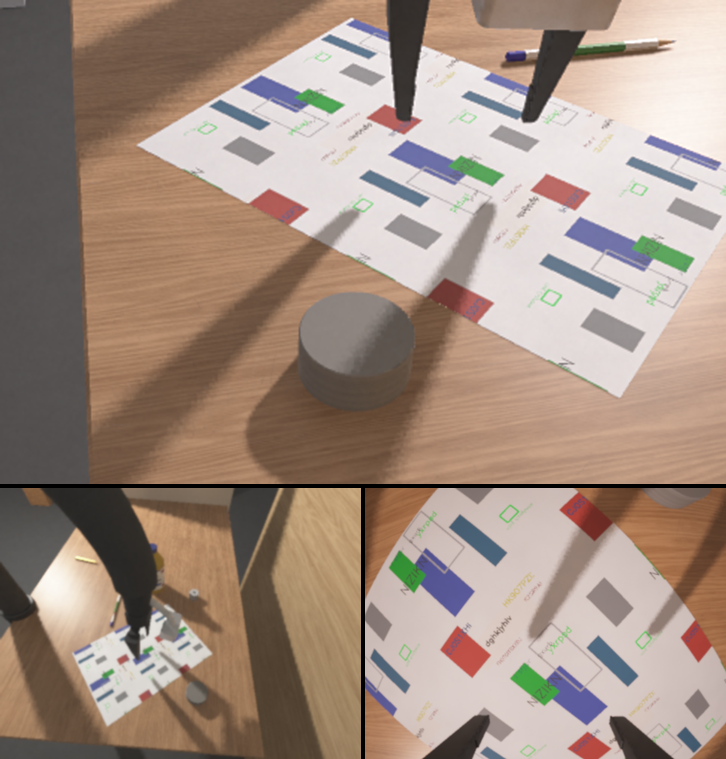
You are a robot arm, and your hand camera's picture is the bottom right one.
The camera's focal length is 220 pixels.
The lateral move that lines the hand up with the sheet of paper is 0.008 m to the left.
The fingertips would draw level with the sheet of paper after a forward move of 0.028 m.
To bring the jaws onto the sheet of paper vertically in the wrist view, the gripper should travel 0.038 m up.
